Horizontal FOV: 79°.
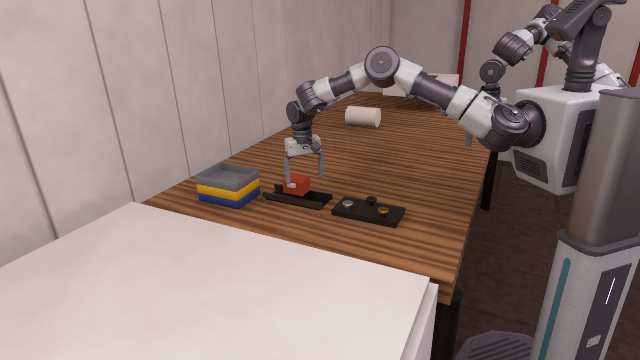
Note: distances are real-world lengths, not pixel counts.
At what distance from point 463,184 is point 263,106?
120.7cm

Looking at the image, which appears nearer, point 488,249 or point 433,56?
point 488,249

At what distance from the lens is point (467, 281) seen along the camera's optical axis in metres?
2.264

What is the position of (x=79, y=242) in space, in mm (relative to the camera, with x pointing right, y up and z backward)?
(-698, -181, -1126)

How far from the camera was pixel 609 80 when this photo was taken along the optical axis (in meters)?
1.113

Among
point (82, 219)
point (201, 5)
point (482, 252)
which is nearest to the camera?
point (82, 219)

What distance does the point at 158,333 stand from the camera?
79.6 centimetres

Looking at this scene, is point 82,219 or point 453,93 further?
point 82,219

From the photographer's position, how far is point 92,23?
126.2 centimetres

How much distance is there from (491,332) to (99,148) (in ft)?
5.432

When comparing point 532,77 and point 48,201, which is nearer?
point 48,201

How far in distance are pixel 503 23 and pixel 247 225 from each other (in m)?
3.316

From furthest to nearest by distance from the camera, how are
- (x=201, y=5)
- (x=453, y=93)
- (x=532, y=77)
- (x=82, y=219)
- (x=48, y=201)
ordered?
(x=532, y=77), (x=201, y=5), (x=82, y=219), (x=48, y=201), (x=453, y=93)

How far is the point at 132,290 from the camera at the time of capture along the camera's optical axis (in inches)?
36.33

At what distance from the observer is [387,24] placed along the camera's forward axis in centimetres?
393.3

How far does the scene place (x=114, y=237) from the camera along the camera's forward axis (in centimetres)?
114.6

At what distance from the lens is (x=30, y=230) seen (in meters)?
1.190

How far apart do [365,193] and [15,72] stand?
113.5cm

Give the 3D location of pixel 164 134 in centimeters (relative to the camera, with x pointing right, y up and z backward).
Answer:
(-63.9, 18.7, -159.6)

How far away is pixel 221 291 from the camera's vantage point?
0.910 m

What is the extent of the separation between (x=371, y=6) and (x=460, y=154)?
2.214 meters

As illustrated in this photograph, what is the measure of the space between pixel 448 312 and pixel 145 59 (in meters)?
1.350

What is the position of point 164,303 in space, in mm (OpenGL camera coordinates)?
(-352, -279, -878)
